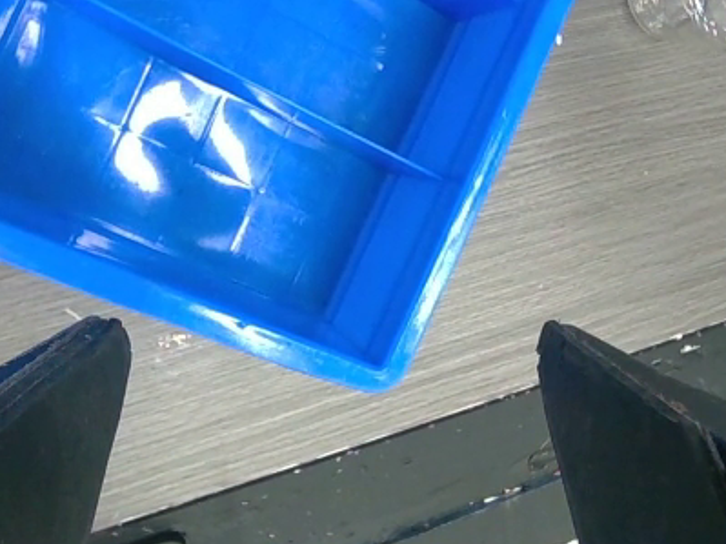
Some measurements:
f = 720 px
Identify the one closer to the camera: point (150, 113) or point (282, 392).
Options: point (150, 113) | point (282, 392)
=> point (150, 113)
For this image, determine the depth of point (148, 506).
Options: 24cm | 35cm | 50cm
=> 35cm
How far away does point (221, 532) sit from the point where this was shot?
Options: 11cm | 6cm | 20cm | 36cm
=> 36cm
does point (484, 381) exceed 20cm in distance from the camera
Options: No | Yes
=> Yes
